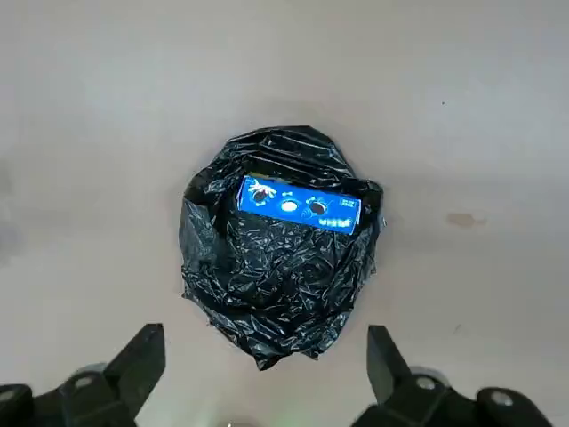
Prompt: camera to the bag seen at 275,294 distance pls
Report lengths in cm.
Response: The depth is 60.0 centimetres.

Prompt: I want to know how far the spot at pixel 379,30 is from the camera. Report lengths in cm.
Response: Estimated at 50.6 centimetres.

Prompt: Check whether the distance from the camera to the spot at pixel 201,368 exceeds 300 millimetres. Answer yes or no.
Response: Yes.

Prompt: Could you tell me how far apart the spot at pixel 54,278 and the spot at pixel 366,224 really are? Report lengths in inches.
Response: Looks like 21.7 inches.

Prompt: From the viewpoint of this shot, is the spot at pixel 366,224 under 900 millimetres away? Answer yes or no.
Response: Yes.

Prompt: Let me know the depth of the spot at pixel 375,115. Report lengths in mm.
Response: I'd say 535 millimetres.

